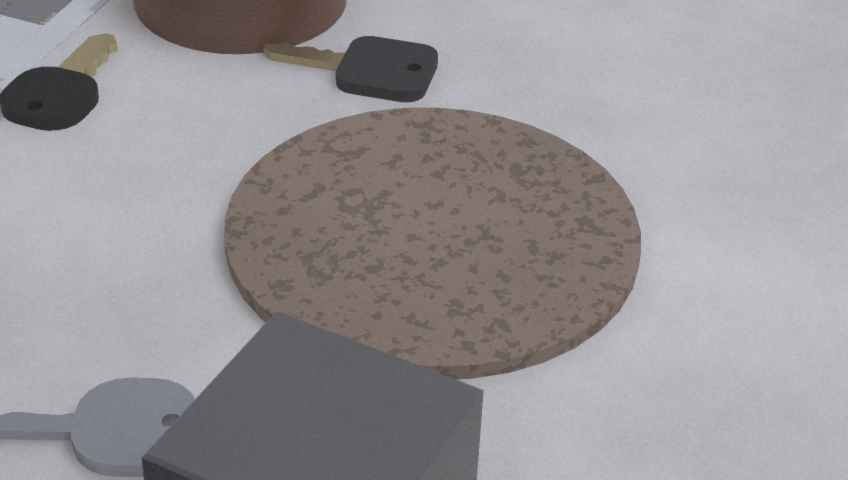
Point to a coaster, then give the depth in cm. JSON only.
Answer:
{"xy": [436, 238], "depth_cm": 37.3}

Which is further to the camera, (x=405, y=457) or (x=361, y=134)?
(x=361, y=134)

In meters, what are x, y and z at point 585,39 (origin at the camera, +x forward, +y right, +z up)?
(0.452, 0.045, 0.056)

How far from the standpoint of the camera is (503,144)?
0.40 meters

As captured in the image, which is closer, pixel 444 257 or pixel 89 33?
pixel 444 257

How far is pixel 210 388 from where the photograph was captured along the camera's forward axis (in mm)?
277

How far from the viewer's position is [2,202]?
1.262 ft

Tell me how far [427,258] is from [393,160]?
39mm

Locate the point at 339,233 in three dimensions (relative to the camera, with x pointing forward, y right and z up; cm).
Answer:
(37.3, -2.0, 0.2)

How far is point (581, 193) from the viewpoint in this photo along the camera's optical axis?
38.8 cm

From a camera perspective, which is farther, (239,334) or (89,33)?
(89,33)

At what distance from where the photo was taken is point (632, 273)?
1.198 feet

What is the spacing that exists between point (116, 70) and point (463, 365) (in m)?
0.15

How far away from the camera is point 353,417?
0.894 ft

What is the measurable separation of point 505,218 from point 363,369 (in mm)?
106

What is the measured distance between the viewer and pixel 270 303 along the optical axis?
0.35m

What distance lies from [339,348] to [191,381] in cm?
6.4

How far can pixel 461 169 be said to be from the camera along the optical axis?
39.4cm
